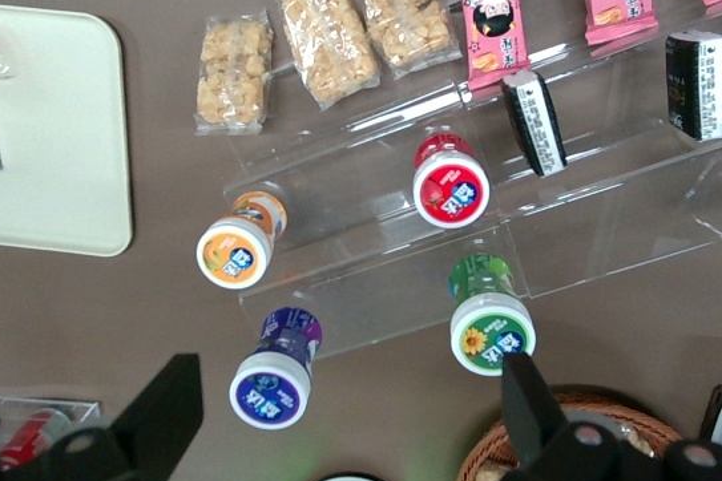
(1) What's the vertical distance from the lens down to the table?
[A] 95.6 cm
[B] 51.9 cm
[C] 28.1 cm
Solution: [B] 51.9 cm
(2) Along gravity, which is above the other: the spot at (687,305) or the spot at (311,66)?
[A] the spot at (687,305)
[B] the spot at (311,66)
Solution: [B] the spot at (311,66)
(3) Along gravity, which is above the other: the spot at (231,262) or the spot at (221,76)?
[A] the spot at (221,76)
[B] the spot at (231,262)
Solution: [B] the spot at (231,262)
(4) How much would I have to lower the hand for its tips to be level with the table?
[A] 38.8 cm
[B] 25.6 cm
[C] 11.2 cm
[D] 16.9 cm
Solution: [A] 38.8 cm
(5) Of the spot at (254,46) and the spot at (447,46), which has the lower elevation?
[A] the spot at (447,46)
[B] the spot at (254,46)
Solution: [B] the spot at (254,46)
